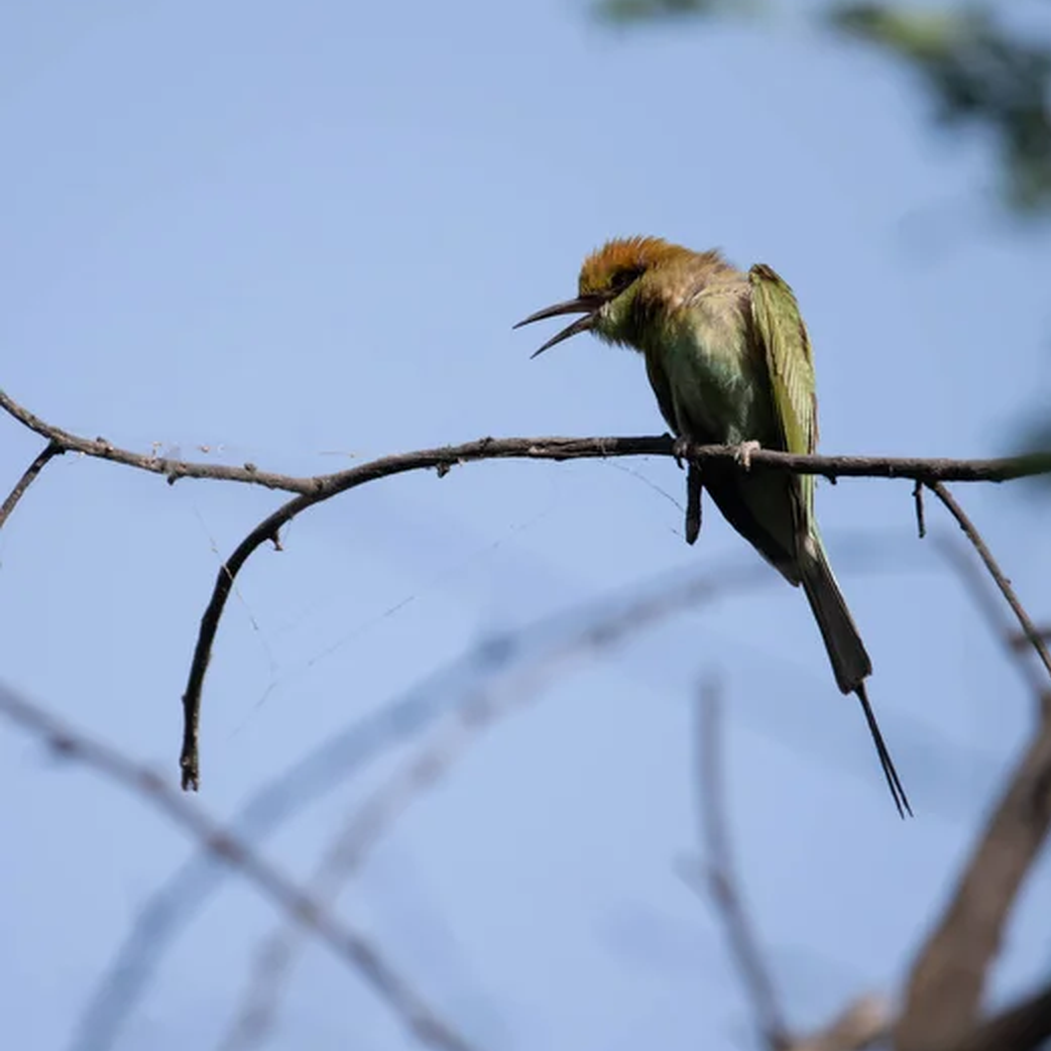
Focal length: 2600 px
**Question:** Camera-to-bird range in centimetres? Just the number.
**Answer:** 81.1

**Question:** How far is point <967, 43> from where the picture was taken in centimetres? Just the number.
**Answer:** 43.1

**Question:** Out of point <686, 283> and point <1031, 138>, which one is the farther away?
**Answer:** point <686, 283>

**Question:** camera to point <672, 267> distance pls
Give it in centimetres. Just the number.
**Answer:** 86.3

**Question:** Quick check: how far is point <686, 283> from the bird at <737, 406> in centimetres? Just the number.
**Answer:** 5.7

